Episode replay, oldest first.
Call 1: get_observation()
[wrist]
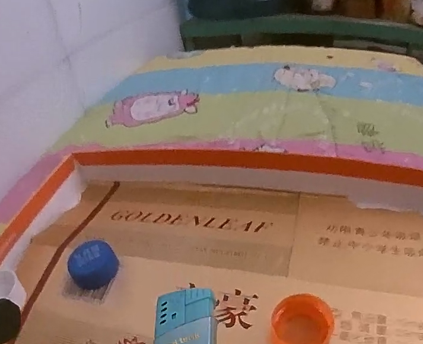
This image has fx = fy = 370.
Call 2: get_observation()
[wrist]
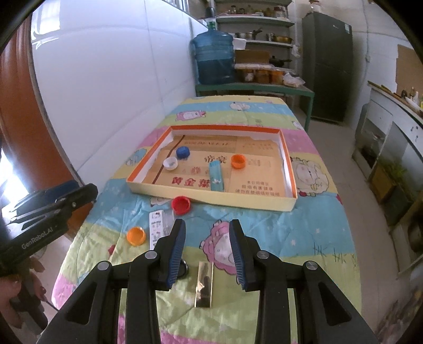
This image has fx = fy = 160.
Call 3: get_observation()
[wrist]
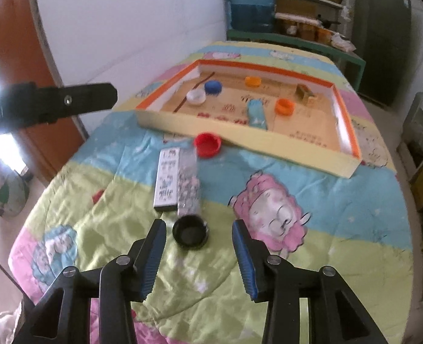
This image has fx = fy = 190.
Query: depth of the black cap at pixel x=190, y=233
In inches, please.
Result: 5.8 inches from the camera.
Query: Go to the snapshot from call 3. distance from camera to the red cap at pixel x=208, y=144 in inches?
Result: About 8.6 inches from the camera.
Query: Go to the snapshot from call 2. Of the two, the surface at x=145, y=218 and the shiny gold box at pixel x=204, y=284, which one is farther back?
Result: That's the surface at x=145, y=218.
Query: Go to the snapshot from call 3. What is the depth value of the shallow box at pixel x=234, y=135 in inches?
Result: The depth is 8.2 inches.
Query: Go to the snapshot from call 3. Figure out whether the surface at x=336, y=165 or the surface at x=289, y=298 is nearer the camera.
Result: I'd say the surface at x=289, y=298.
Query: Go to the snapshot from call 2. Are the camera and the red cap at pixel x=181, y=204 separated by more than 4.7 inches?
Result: yes
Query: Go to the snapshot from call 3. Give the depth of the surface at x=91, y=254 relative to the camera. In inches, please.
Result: Roughly 5.6 inches.
